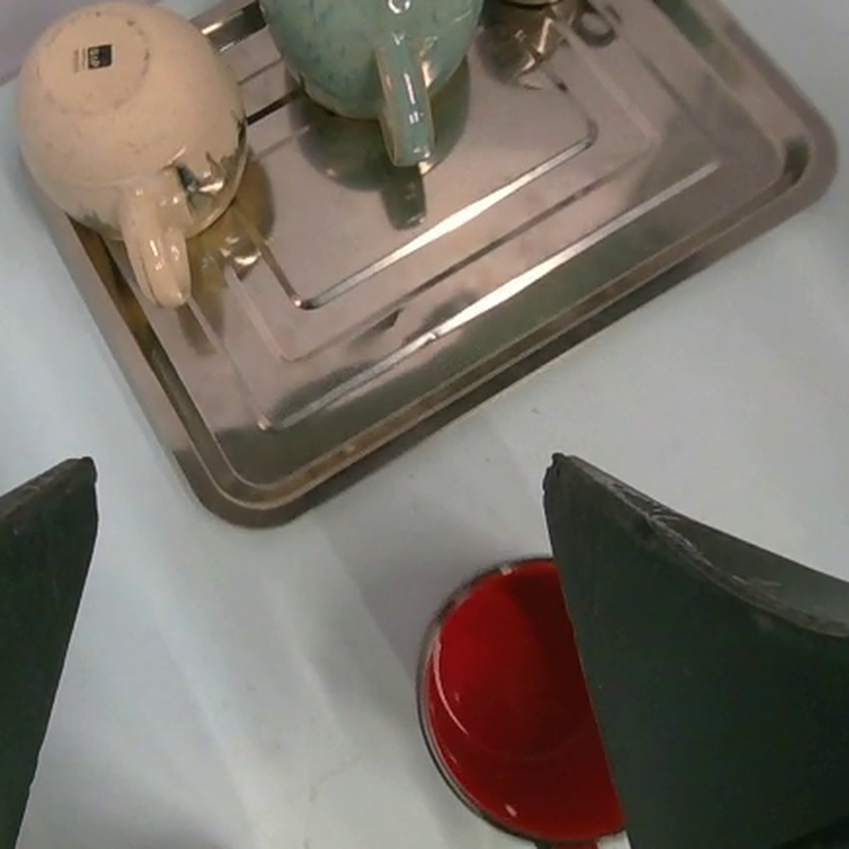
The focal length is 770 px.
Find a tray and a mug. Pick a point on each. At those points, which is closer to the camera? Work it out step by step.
Tray: pixel (621, 137), depth ≈ 37.8 cm
Mug: pixel (131, 112), depth ≈ 30.5 cm
Depths: 30.5 < 37.8
Answer: mug
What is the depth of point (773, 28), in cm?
38.7
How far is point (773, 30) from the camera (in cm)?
38.6
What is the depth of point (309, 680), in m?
0.330
